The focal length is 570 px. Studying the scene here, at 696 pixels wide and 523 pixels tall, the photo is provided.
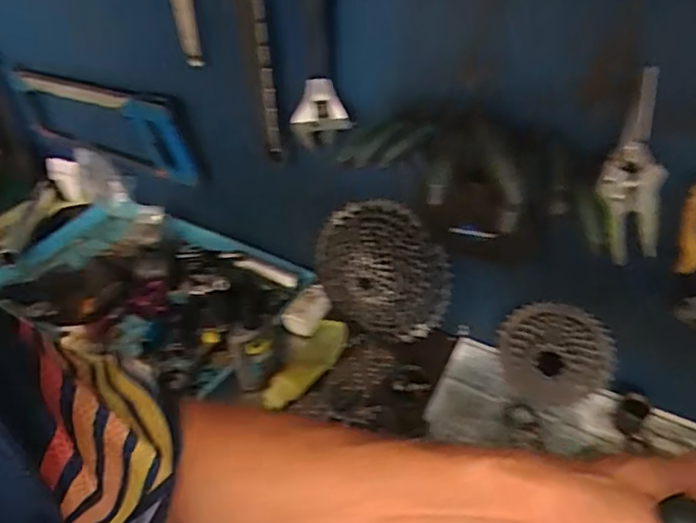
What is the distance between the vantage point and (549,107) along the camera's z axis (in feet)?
1.839

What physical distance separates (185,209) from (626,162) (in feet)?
2.247

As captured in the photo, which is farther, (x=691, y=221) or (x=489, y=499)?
(x=691, y=221)

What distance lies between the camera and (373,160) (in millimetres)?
556

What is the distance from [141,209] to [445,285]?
0.569 meters

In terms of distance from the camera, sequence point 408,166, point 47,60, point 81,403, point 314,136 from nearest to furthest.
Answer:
1. point 81,403
2. point 408,166
3. point 314,136
4. point 47,60

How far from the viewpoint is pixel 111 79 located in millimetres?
909

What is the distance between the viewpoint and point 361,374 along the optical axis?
76.8 cm

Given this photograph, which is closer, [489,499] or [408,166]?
[489,499]

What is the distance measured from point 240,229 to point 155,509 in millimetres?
647

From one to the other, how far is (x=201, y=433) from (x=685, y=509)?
261 mm

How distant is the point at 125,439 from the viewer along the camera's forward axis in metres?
0.294

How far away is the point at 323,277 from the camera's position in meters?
0.822

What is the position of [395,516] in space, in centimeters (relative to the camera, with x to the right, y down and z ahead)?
(2.9, 15.3, 34.2)

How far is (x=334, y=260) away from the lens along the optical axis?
31.27 inches

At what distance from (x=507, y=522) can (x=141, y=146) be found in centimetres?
78.2

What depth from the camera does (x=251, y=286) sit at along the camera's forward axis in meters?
0.864

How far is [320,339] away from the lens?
813mm

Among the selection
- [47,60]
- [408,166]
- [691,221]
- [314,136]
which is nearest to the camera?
[691,221]

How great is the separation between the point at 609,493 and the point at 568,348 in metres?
0.378

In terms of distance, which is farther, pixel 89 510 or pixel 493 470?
pixel 493 470

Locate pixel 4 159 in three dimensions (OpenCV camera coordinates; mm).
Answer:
(-652, -193, 1089)

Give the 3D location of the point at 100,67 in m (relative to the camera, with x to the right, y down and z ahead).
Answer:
(-0.381, -0.298, 0.887)
